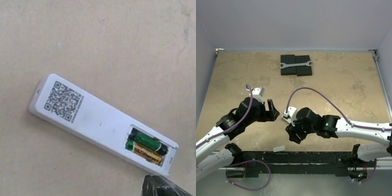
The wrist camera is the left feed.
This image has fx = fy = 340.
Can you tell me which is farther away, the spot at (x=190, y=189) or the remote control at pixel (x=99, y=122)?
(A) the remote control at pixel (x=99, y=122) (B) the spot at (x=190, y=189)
B
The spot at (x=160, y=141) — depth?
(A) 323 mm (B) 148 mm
A
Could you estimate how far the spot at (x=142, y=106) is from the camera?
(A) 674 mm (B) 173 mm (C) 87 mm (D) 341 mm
D
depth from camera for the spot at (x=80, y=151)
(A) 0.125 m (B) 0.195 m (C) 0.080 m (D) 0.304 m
D
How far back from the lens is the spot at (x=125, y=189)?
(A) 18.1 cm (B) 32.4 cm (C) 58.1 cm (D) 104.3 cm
B
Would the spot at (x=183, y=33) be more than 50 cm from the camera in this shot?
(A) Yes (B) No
B
